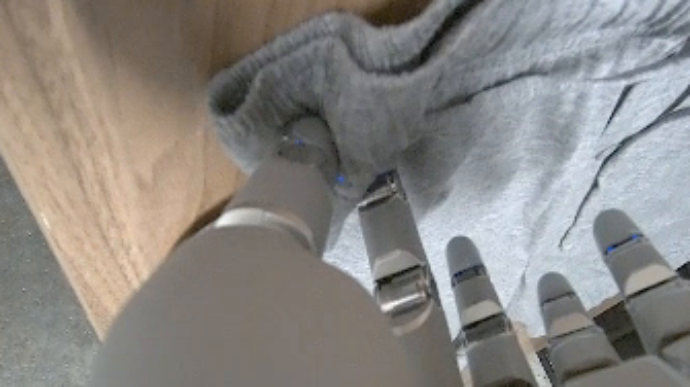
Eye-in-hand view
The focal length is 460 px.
Please report the distance between the lens and the point at (178,64). A rough figure will do. Write numbers in words. -> one hundred seven millimetres
Please report the distance between the lens and the point at (200,1). A rough figure will do. Write numbers in words. -> ninety-nine millimetres
Please report the distance between the lens and the point at (101,210). A rough figure will do. Write numbers in words. -> one hundred thirty-one millimetres
Please report the distance between the lens and the point at (9,266). A rough figure will do. Write numbers in words. -> one thousand ninety-seven millimetres
Please report the distance between the lens and the point at (87,38). A rough figure will do. Write numbers in words. -> ninety-seven millimetres
